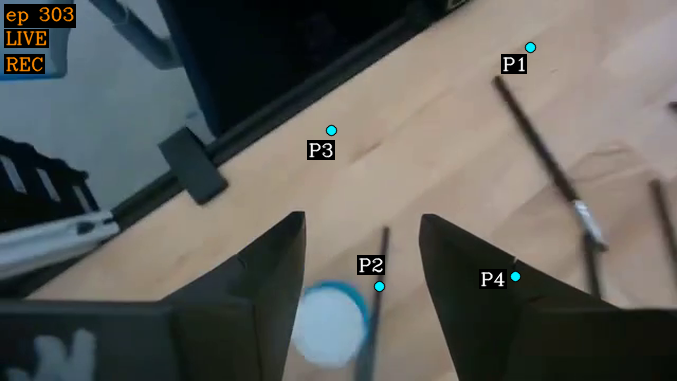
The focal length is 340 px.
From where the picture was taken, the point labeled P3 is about 25 centimetres away.
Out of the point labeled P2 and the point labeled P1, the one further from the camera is the point labeled P1.
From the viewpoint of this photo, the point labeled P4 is 7 centimetres away.
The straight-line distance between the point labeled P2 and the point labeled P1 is 21 centimetres.
